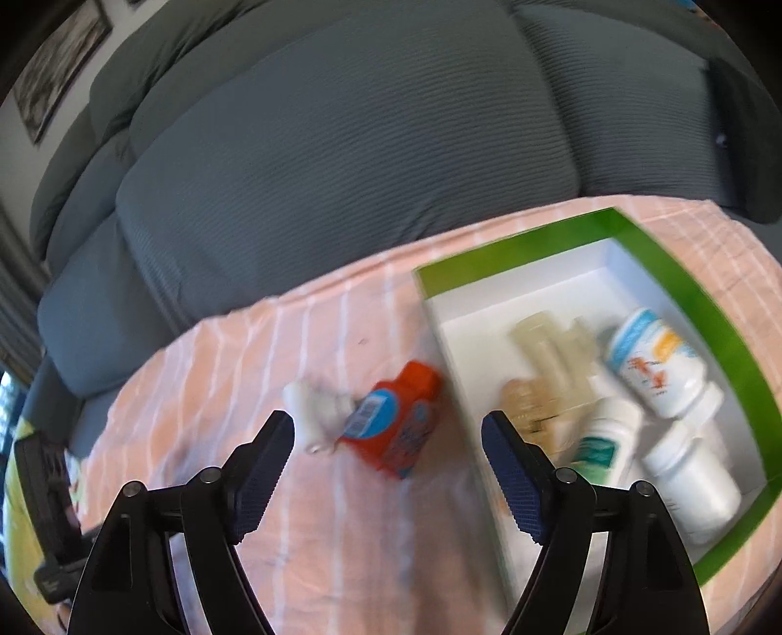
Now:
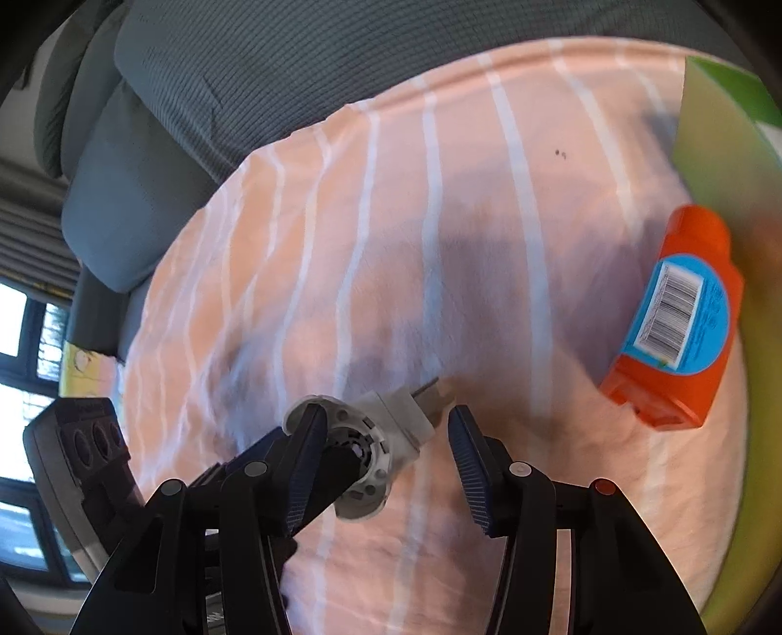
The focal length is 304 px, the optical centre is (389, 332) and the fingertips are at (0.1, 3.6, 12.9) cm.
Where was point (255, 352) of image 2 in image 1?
[198, 456]
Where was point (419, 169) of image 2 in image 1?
[297, 349]
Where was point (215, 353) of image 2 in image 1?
[170, 456]
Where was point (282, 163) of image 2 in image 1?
[222, 333]
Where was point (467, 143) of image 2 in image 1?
[322, 334]
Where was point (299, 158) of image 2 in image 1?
[233, 332]
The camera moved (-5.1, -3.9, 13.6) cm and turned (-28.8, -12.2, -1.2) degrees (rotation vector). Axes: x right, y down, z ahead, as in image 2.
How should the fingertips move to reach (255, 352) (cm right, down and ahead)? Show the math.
Match in image 1: (198, 456)
Lens distortion: too large to triangulate
Depth ≈ 22.6 cm
Right of the camera ≈ -10.7 cm
Down from the camera ≈ 1.6 cm
From the fingertips = (right, down, depth) − fingertips = (-10.7, 1.6, 22.6) − (0.1, 3.6, 12.9) = (-10.8, -2.0, 9.7) cm
If I closed now, would that point be between the fingertips? no
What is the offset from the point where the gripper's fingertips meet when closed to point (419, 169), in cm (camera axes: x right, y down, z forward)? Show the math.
Match in image 1: (297, 349)
Lens distortion: too large to triangulate
Depth ≈ 17.4 cm
Right of the camera ≈ 1.9 cm
Down from the camera ≈ -10.5 cm
From the fingertips = (right, down, depth) − fingertips = (1.9, -10.5, 17.4) − (0.1, 3.6, 12.9) = (1.8, -14.1, 4.5) cm
If I closed now, would that point be between the fingertips? no
